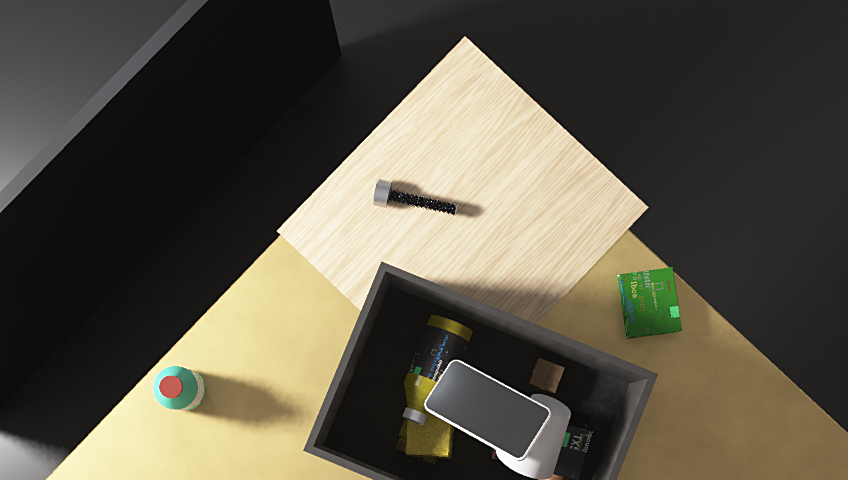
d(the box near (649,303), the block near (546,375)): 0.2 meters
the bolt near (389,195)–the surface at (583,312) distance: 0.3 meters
spatial distance the bottle near (179,388) to the surface at (190,469): 0.2 meters
the block near (546,375) depth value: 2.5 meters
the box near (649,303) camera depth: 2.5 meters
camera range to the bolt near (389,195): 2.5 meters
the bottle near (179,388) distance from lens: 2.4 meters
